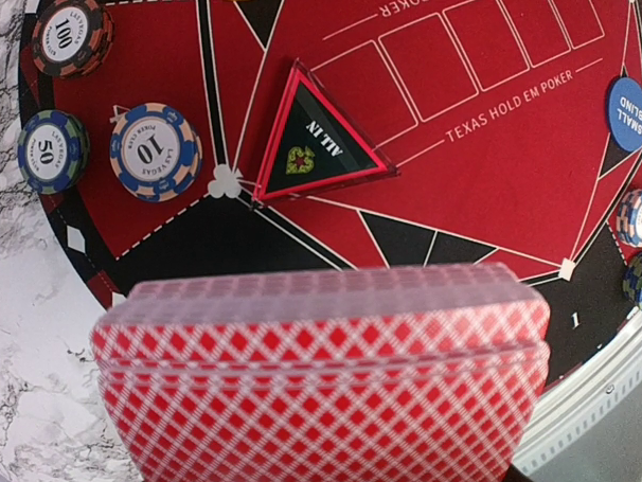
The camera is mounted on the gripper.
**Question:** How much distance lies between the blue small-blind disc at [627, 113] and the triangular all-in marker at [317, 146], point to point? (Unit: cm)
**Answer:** 20.1 cm

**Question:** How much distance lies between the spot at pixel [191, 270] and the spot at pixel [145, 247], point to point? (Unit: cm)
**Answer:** 2.6 cm

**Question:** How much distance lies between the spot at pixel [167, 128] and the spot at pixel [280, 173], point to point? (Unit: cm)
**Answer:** 5.3 cm

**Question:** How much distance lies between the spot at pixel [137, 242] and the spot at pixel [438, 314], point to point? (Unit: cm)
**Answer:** 16.2 cm

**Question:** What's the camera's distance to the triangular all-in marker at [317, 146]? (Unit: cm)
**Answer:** 15.3 cm

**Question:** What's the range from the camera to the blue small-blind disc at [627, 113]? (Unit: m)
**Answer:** 0.160 m

